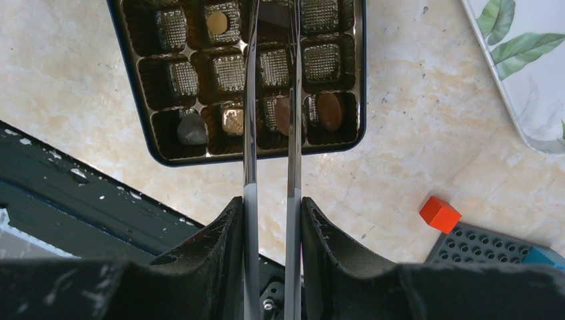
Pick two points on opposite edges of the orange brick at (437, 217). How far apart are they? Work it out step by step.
Actual span ≈ 3.0 cm
Opposite edges: (431, 226), (448, 203)
Apparent span = √((448 - 431)² + (226 - 203)²) = 29 px
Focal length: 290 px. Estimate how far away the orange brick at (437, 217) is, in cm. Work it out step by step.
Depth = focal length × actual span / apparent span = 290 × 3.0 / 29 = 30.0 cm
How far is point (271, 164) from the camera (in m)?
0.307
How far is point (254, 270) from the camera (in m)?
0.122
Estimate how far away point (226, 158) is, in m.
0.250
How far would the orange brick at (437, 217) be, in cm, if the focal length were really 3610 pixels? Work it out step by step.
Depth = focal length × actual span / apparent span = 3610 × 3.0 / 29 = 373.4 cm
